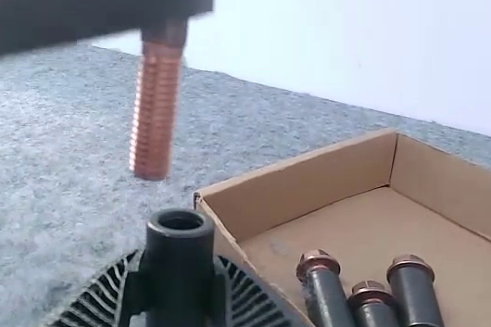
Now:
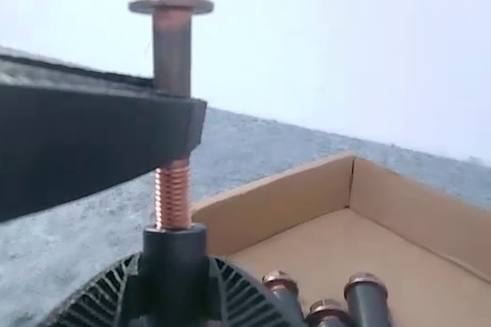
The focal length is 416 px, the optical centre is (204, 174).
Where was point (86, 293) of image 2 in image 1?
on the gripper
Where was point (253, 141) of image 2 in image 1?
[285, 115]
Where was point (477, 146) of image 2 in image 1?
out of view
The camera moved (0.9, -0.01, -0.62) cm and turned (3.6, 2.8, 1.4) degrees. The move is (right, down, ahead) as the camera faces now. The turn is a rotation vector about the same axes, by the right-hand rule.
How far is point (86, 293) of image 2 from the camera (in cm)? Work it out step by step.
Same point in image 1: it moves with the camera, so can't triangulate
Estimated depth ~ 10.3 cm
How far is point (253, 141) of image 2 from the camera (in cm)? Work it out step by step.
Same point in image 1: (285, 115)
Lens distortion: small
Corrected for the turn = (285, 115) rotated by (-3.6, -2.8, -1.4) degrees = (262, 140)
Parallax in x = 262 - 253 = 9 px, too small to triangulate
Estimated depth ~ 44.4 cm
